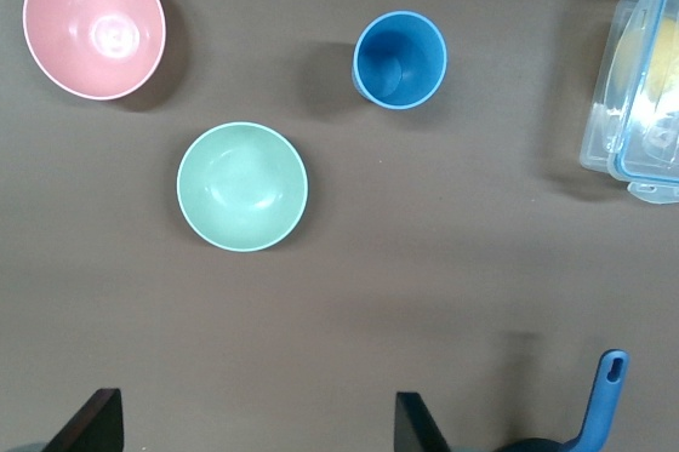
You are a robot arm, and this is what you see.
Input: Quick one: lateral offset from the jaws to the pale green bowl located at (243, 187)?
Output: 44 millimetres left
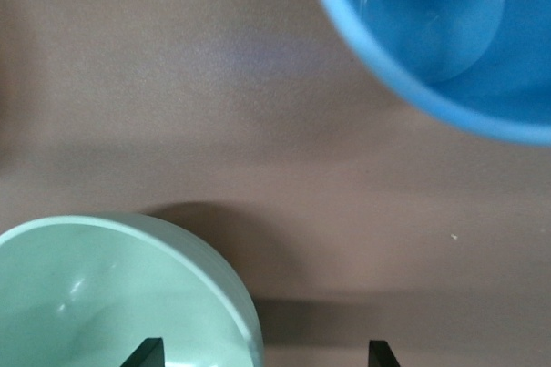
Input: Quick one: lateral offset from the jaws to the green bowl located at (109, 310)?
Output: 92 millimetres left
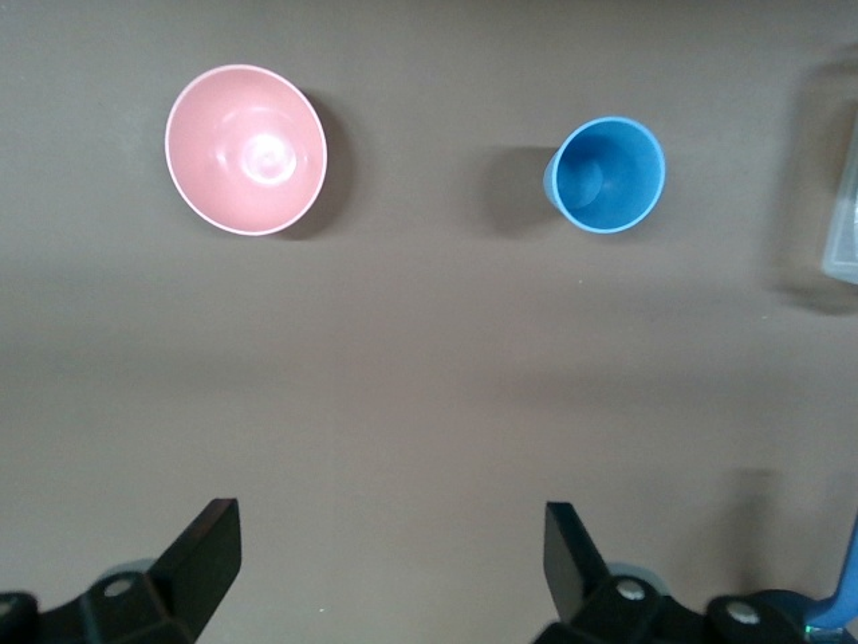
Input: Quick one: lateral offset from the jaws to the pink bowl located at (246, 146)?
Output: 155 millimetres left
